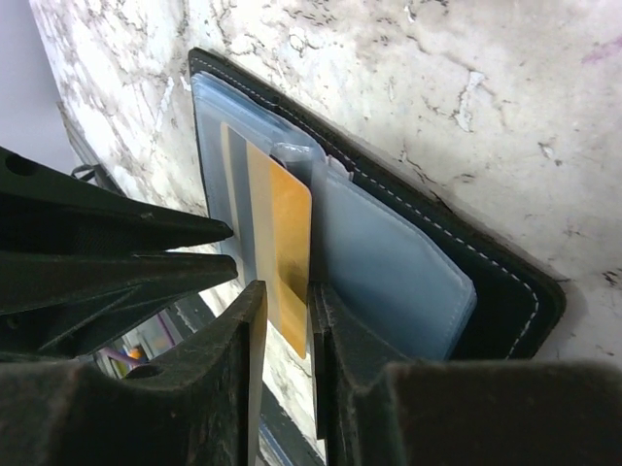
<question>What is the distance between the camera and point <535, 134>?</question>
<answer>around 76 millimeters</answer>
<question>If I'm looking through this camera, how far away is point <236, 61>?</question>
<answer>around 155 millimeters</answer>
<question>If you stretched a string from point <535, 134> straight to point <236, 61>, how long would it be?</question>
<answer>around 113 millimeters</answer>
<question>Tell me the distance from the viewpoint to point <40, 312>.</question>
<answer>around 156 millimeters</answer>
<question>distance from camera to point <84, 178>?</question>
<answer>around 488 millimeters</answer>
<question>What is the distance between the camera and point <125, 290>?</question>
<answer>around 157 millimeters</answer>
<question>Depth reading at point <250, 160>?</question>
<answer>around 144 millimeters</answer>
